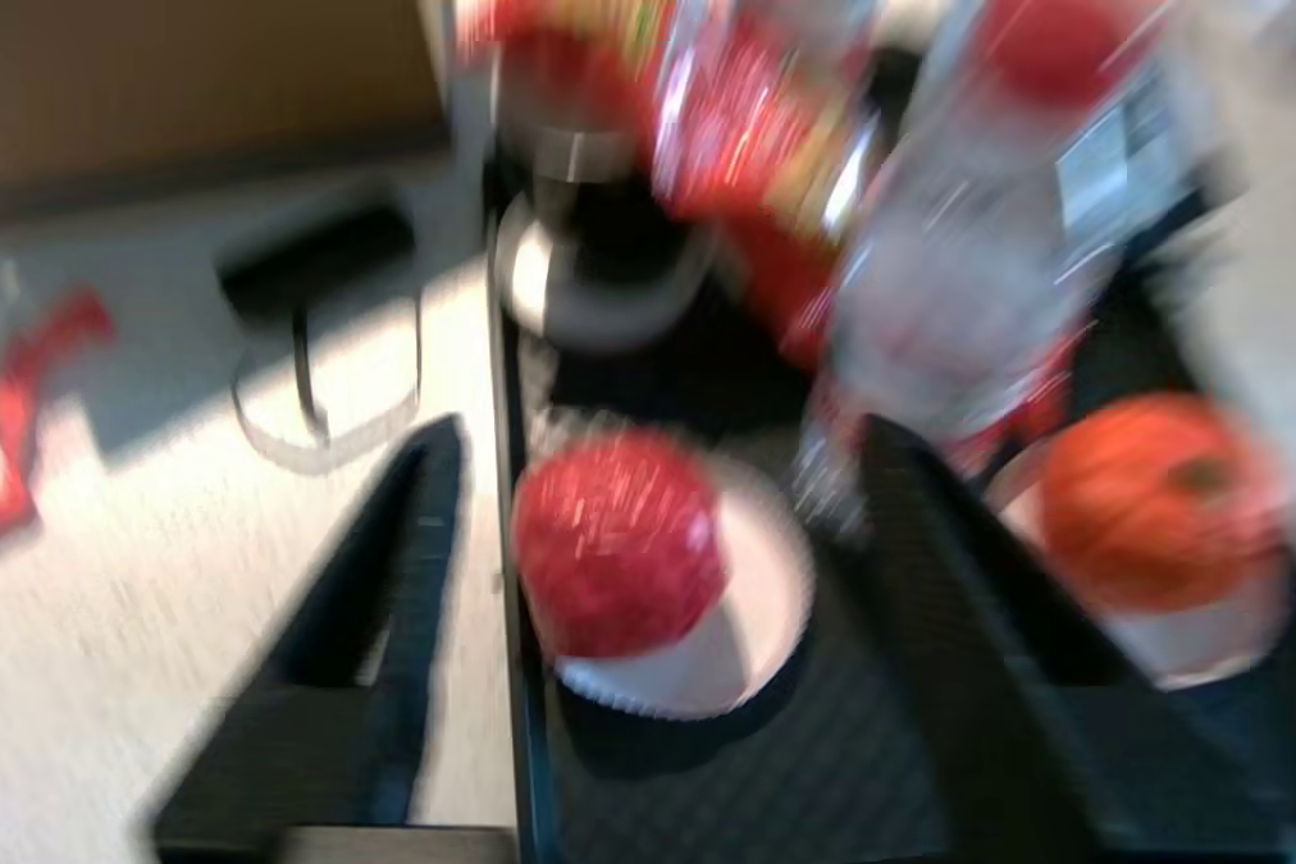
Input: gripper aperture needed for the red fruit located at [620, 561]?
[A] 9.7cm [B] 13.8cm [C] 6.7cm
Output: C
Input: Say the depth of the bottle located at [972, 283].
[A] 20.7cm [B] 4.4cm [C] 9.5cm
Output: A
